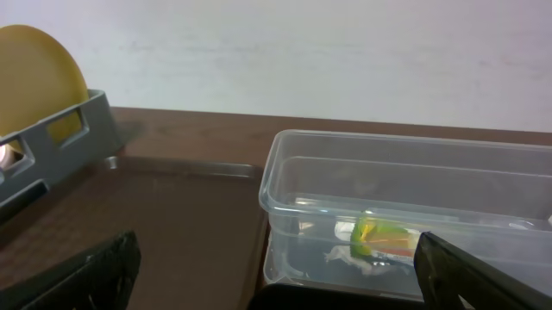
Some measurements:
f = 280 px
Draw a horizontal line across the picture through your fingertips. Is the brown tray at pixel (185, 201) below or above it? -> above
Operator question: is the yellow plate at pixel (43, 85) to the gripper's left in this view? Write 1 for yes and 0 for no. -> 1
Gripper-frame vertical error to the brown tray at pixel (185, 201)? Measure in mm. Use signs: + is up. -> -142
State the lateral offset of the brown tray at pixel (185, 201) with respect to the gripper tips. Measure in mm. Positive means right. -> -120
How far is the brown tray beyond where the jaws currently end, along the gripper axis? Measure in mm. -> 240
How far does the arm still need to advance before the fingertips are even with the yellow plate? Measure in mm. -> 307
